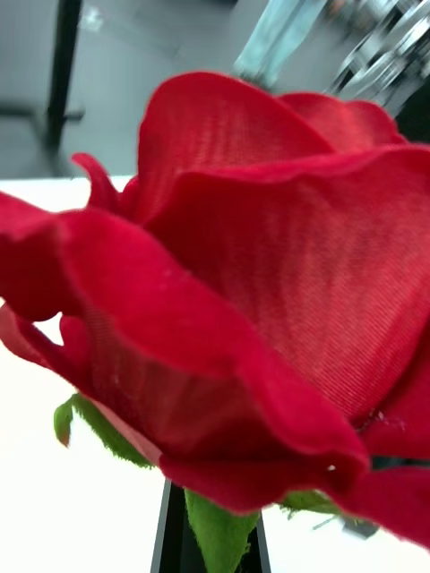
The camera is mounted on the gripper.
range to the spot at (81, 542)	0.30 metres
point-to-point distance the spot at (312, 571)–the spot at (127, 47)	2.42 metres
the spot at (127, 47) z-depth	2.00 metres
depth at the spot at (184, 5)	2.56 metres
